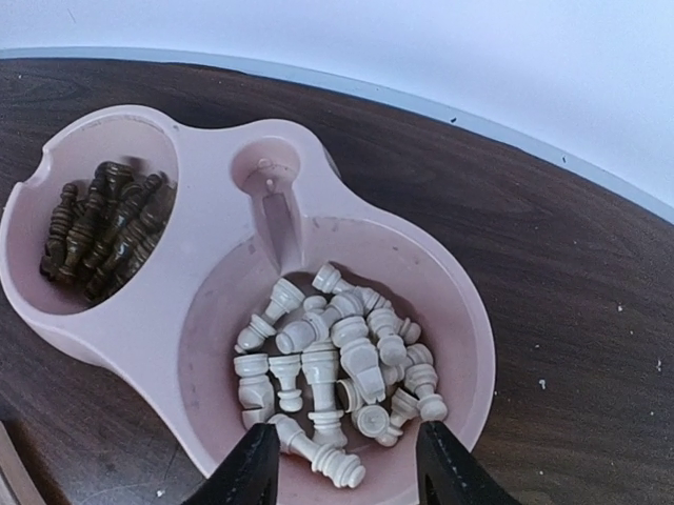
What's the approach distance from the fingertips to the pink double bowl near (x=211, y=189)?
91 mm
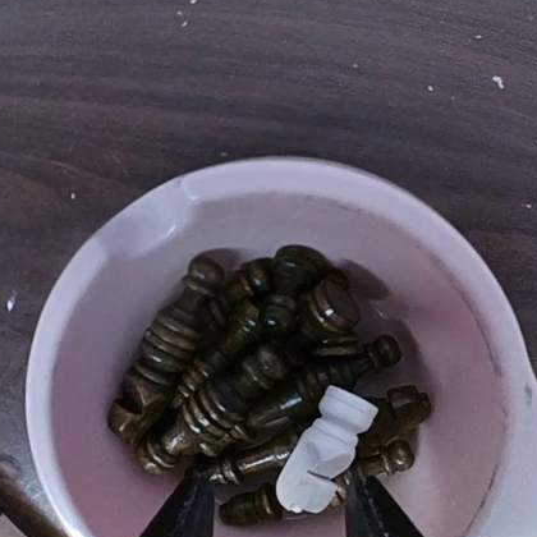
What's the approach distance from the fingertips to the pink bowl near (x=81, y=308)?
31 mm
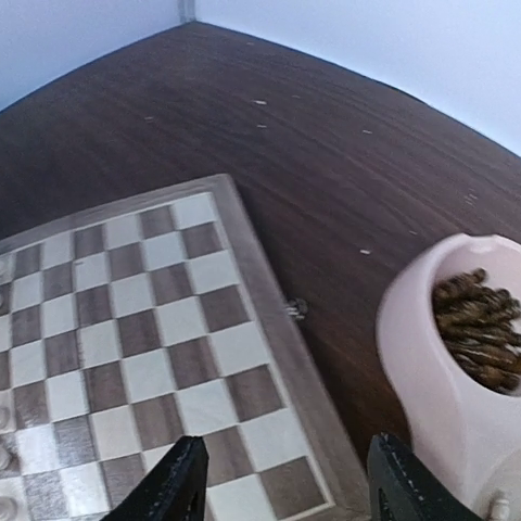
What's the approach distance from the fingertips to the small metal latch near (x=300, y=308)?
164 mm
